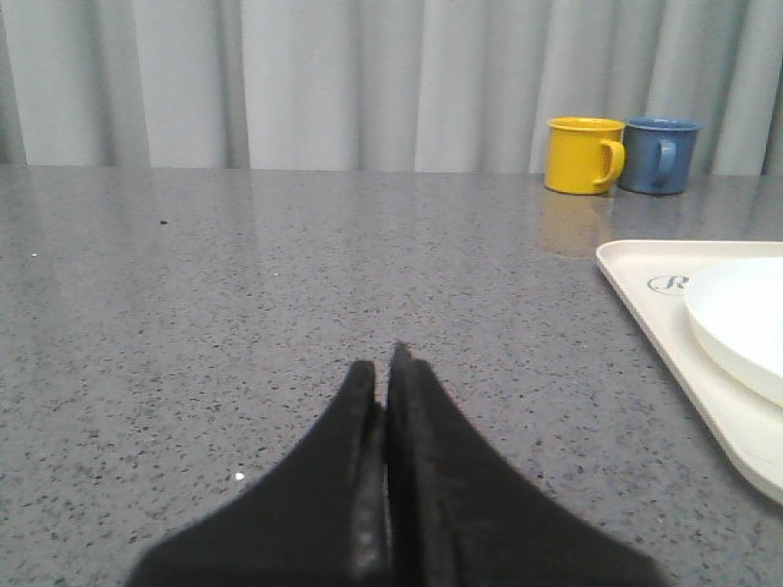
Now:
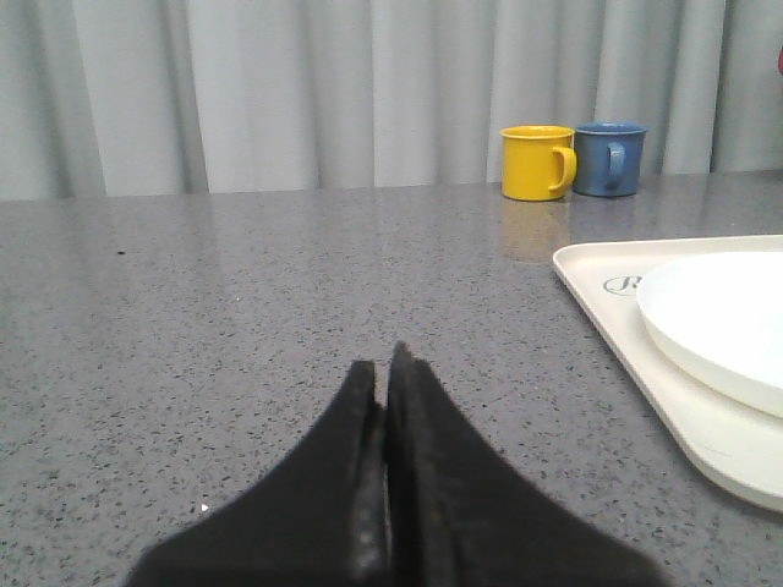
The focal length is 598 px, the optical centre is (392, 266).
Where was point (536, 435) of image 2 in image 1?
[574, 430]
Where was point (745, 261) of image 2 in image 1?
out of view
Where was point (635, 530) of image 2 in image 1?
[674, 531]
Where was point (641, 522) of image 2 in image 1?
[680, 524]
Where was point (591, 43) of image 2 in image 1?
[647, 34]
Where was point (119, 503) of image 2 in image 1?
[156, 465]
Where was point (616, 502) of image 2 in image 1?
[654, 502]
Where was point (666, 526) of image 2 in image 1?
[705, 530]
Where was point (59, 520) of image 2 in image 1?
[98, 478]
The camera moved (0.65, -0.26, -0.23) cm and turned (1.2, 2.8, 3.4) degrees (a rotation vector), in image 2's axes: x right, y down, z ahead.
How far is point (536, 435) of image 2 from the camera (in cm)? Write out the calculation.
Match in image 1: (574, 430)
Lens distortion: small
Corrected for the turn = (574, 430) rotated by (-1.2, -2.8, -3.4) degrees = (553, 431)
Disparity in x = 553 - 536 = 17 px
Pixels from centre = 553 - 392 = 161 px
Depth = (focal length × move right - pixels from centre × move ahead) / disparity = (598 × 0.65 - 161 × (-0.23)) / 17 = (388.7 - (-37.03)) / 17 = 425.73 / 17 = 25.0 cm
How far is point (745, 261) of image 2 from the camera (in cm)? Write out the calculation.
Match in image 1: out of view, so can't triangulate
Estimated depth ≈ 39.2 cm
